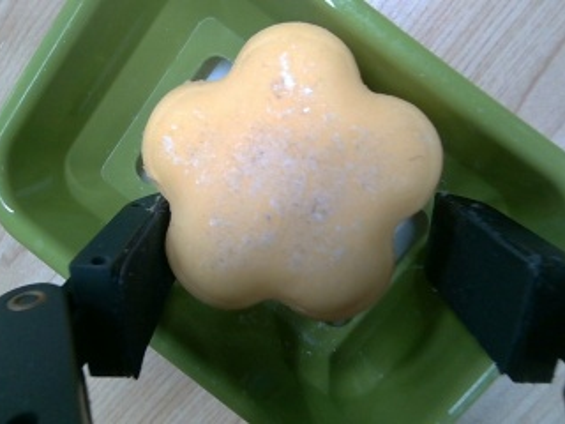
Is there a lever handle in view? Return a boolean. false
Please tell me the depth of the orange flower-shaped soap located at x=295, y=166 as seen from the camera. around 7.0 cm
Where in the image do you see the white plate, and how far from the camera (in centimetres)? This image doesn't seem to have a white plate in it.
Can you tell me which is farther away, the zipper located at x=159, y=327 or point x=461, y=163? The camera can't see the zipper from here.
